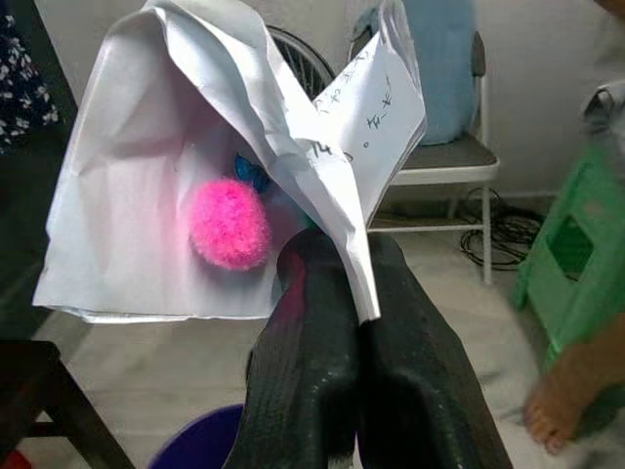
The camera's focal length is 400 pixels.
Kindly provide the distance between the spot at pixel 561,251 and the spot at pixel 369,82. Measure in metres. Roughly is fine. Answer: Approximately 0.96 metres.
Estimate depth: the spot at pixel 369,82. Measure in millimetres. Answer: Approximately 115 millimetres.
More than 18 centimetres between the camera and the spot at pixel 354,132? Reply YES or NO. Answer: NO.
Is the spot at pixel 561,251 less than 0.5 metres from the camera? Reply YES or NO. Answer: NO.
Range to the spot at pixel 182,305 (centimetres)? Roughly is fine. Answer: Approximately 11 centimetres.
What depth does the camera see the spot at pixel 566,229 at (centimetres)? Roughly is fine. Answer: Approximately 88 centimetres.
